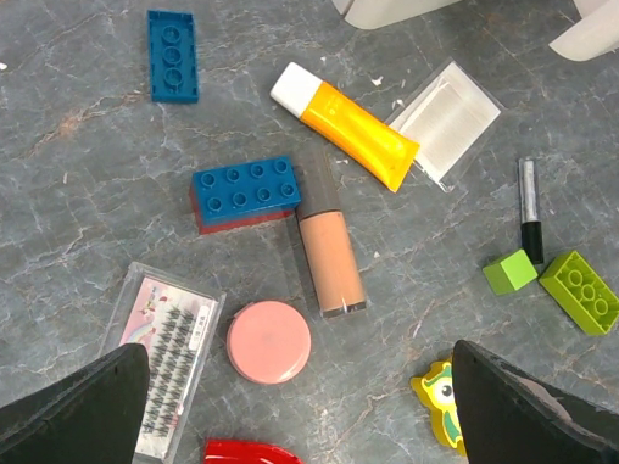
To grasp the pink disc at column 268, row 331, the gripper must open about 5.5 cm.
The depth of the pink disc at column 268, row 331 is 34.6 cm.
Along the camera's viewing axis, the green cube at column 509, row 273 is 39.4 cm out.
